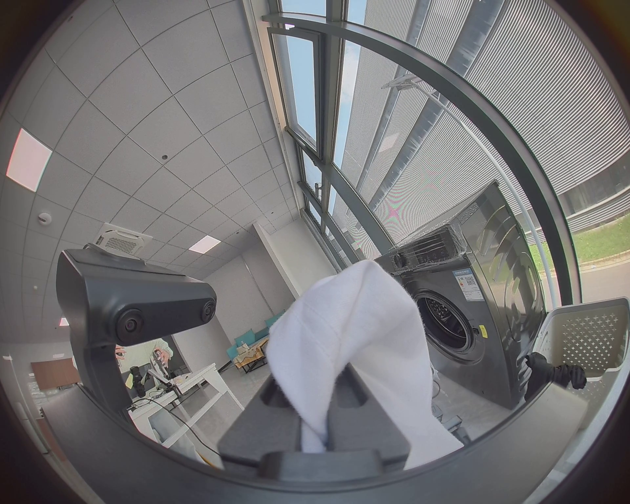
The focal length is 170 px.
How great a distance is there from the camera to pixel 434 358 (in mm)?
769

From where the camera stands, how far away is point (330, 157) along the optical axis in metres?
1.68

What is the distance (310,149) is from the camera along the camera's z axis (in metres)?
1.85

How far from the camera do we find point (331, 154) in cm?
162.8

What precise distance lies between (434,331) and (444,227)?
2.010 feet

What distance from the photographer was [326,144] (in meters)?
1.49

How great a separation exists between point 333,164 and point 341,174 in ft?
0.47

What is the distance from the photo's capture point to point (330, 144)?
1497 millimetres

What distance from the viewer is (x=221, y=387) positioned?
92.8cm

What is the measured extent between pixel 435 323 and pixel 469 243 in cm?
56.7

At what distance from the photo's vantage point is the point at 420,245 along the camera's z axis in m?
0.48

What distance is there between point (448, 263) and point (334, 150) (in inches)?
63.83

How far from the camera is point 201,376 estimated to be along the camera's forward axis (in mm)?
840

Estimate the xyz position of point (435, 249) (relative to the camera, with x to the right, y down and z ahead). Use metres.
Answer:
(0.342, -0.004, 0.423)

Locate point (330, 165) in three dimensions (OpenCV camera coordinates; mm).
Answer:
(168, -957, 1790)

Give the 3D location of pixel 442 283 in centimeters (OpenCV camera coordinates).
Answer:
(41.2, 10.7, 46.8)
